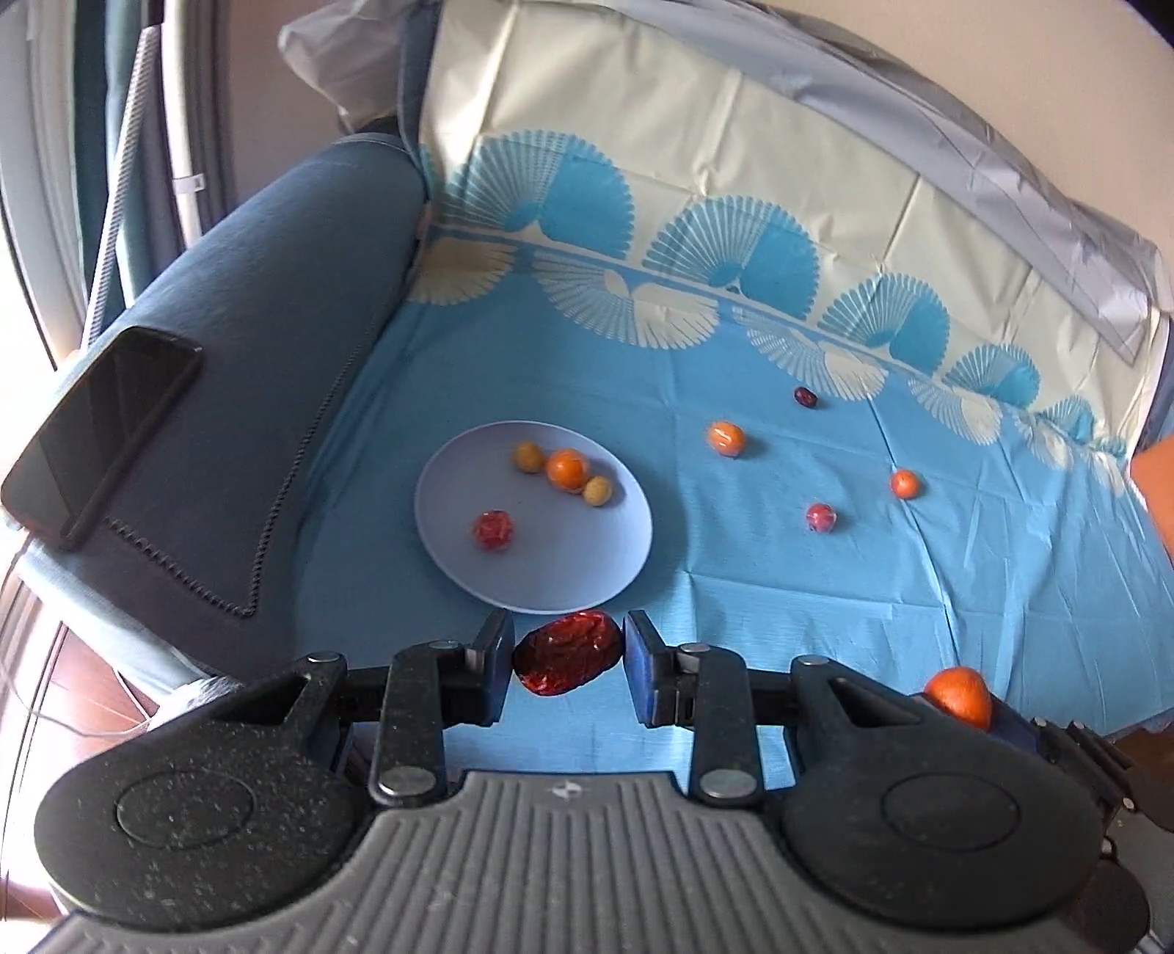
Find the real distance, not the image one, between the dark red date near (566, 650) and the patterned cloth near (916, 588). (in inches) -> 21.1 inches or so.
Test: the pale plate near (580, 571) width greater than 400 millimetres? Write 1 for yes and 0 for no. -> 0
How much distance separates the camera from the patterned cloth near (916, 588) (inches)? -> It's roughly 20.0 inches from the lens.
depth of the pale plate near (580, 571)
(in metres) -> Estimated at 0.437 metres.
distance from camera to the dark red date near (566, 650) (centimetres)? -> Depth: 13.6 centimetres.
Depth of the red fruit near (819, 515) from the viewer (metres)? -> The depth is 0.521 metres.
